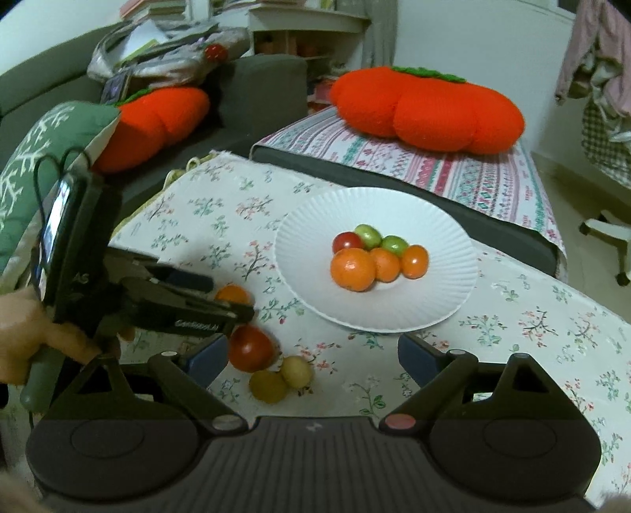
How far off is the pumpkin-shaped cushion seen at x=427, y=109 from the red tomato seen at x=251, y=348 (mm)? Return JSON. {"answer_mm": 385}
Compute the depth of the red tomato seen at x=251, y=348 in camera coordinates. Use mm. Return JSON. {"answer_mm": 233}
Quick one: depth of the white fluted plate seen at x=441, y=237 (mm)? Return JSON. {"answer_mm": 319}
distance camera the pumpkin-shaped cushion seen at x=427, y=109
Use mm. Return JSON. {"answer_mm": 355}
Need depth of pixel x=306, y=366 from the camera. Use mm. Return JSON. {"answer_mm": 232}
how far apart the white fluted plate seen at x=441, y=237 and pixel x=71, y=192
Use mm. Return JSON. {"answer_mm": 343}
